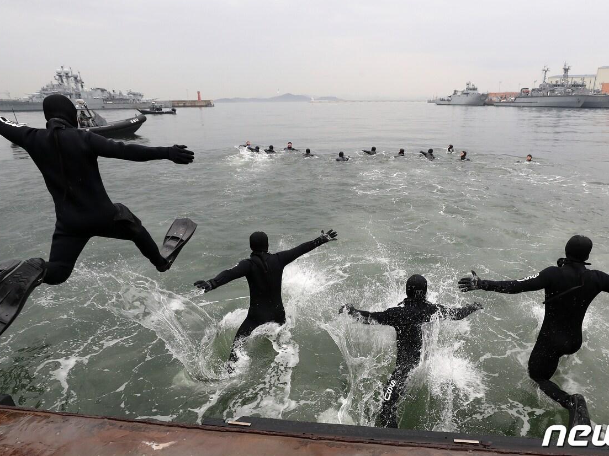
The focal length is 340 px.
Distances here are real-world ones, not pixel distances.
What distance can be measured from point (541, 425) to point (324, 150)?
24.6m

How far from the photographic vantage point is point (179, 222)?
16.3 ft

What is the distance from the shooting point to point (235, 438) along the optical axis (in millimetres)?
2307

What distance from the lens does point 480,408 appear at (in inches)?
164

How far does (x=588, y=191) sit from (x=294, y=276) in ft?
44.5

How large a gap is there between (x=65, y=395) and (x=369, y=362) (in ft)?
13.4

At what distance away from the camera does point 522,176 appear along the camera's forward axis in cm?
1640

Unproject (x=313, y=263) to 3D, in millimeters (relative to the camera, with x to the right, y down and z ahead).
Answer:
(241, 865, 8194)

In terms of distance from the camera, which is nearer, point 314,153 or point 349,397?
point 349,397

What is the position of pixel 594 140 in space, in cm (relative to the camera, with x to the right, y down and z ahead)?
(2495, -750, 2840)

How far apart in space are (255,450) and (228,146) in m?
28.5

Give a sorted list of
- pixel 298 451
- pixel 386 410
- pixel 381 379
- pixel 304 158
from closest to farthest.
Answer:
pixel 298 451
pixel 386 410
pixel 381 379
pixel 304 158

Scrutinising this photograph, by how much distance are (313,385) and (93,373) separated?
320cm

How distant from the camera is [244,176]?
1773 cm

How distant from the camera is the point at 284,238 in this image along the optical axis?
9.84 metres

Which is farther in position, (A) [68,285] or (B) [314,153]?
(B) [314,153]

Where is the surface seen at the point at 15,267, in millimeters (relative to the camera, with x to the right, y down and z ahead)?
(-2765, 382, 3372)

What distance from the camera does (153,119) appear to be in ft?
225

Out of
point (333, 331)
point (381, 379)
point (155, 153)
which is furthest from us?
point (333, 331)

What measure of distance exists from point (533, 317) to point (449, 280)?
1.64 meters

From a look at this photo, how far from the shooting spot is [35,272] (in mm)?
3372

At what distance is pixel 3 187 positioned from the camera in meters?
15.8

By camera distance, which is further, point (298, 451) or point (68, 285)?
point (68, 285)
